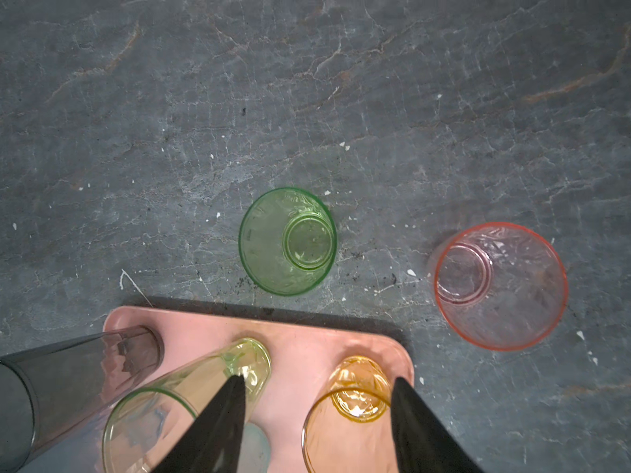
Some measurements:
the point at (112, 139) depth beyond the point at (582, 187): 0.11 metres
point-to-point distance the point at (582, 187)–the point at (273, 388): 0.37 metres
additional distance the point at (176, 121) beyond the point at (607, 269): 0.10 metres
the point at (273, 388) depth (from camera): 0.31 metres
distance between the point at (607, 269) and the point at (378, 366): 0.23 metres
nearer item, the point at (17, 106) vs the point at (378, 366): the point at (378, 366)
